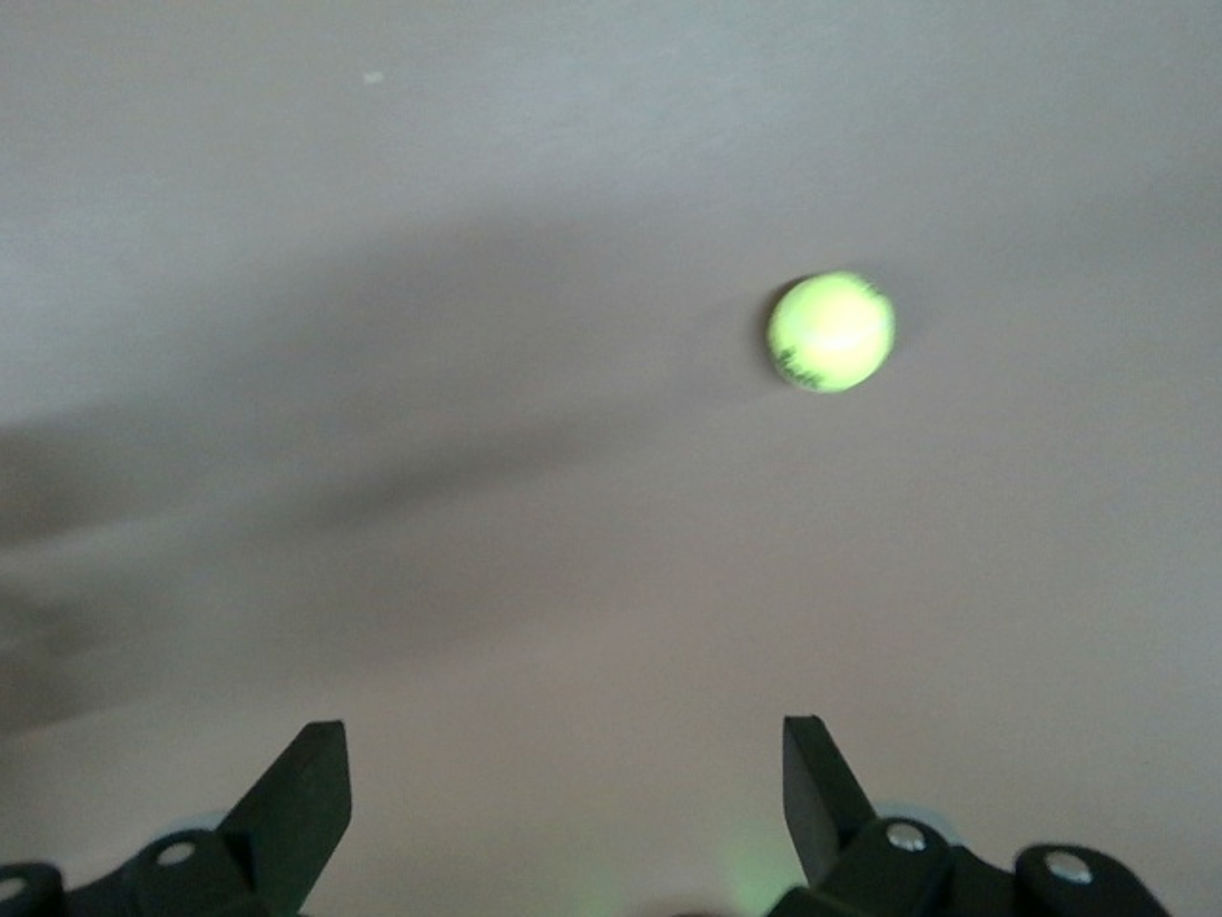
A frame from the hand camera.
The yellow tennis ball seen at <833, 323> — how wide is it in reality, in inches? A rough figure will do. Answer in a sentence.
Measured across, the yellow tennis ball seen at <833, 323> comes to 3 in.
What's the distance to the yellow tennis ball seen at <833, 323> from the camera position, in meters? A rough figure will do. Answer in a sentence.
From the lens, the yellow tennis ball seen at <833, 323> is about 0.41 m away.
